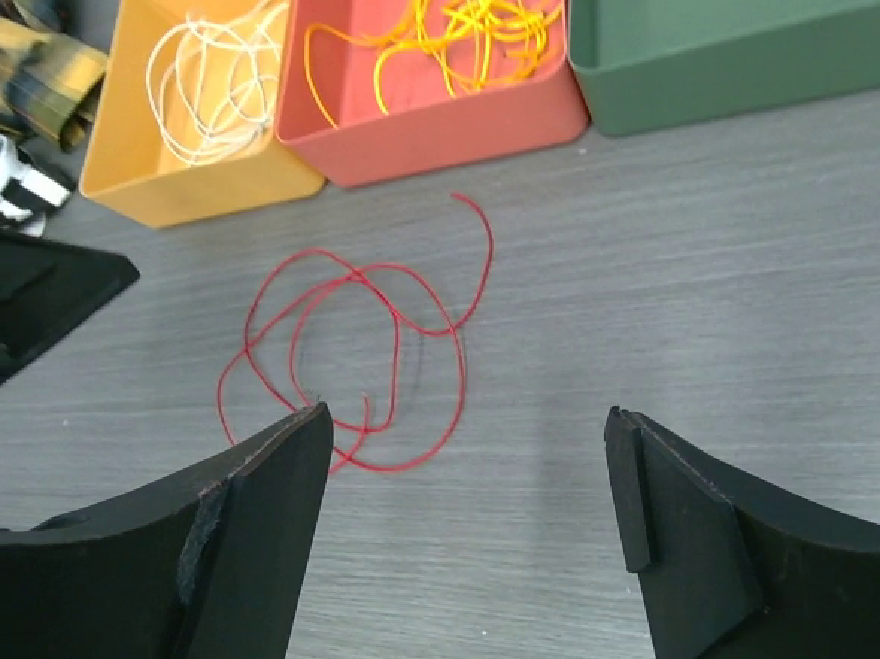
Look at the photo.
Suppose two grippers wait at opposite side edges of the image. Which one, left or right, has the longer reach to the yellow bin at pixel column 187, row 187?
right
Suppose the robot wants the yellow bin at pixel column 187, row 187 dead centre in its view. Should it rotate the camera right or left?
left
